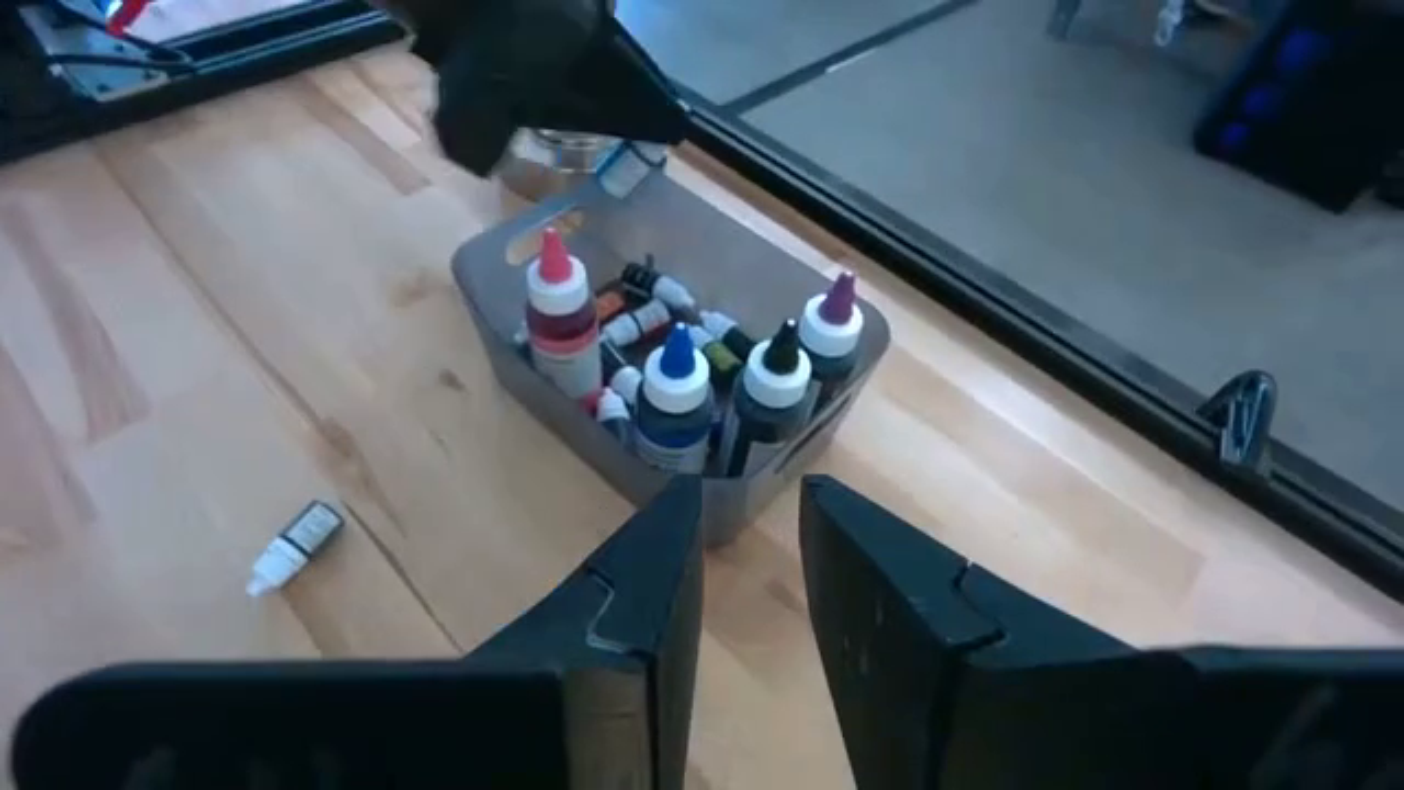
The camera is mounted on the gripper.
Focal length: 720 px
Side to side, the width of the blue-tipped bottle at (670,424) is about 0.032 m.
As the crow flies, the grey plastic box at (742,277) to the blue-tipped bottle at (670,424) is 0.131 m.
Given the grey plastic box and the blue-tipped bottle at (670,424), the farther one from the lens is the grey plastic box.
